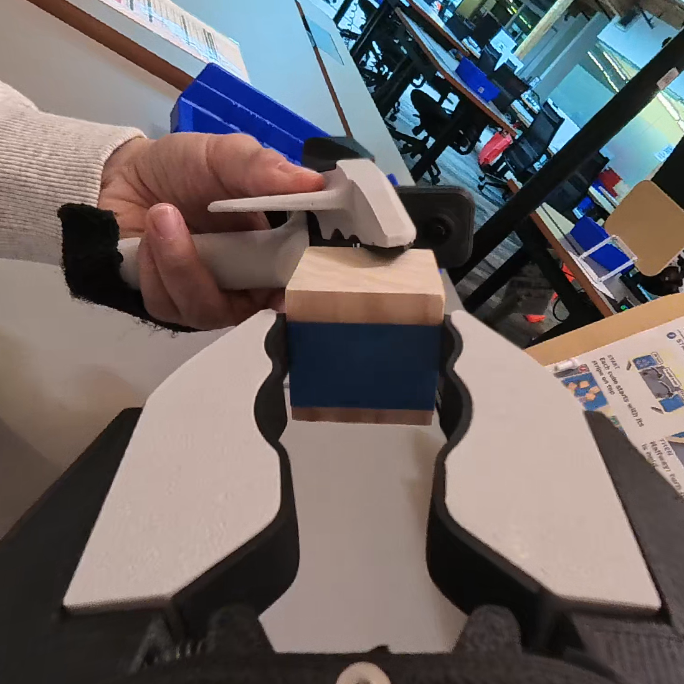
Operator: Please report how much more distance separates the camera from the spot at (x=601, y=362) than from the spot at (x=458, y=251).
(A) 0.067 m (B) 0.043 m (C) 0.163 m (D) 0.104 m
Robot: C
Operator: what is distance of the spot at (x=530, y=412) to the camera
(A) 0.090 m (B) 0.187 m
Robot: A
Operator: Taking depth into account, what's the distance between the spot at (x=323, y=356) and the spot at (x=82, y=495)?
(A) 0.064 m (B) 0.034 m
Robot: A
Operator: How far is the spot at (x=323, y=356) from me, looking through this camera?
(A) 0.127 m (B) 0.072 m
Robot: A
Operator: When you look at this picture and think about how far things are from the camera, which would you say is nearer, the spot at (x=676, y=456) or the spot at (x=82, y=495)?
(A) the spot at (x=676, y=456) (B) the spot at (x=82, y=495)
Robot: B
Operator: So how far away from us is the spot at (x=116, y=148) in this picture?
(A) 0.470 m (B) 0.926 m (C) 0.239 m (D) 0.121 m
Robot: C
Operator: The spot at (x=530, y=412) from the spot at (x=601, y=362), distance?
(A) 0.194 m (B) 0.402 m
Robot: B
